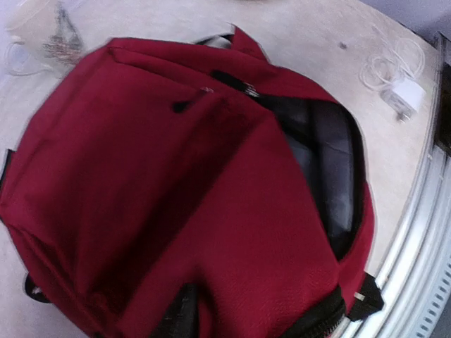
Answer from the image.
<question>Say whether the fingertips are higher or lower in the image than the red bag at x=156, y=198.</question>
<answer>lower</answer>
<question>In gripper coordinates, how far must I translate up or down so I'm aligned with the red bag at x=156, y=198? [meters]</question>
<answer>down: 0.032</answer>
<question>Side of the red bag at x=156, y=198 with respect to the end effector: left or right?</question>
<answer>left</answer>
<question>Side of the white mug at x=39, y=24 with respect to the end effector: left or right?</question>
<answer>left</answer>
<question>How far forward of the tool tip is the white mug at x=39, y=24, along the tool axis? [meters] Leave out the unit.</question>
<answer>0.224</answer>
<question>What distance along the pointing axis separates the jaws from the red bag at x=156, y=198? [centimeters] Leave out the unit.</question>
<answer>12.0</answer>
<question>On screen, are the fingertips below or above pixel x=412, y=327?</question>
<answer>above</answer>
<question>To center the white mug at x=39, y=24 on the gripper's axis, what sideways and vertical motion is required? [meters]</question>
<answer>left: 0.246; up: 0.160</answer>
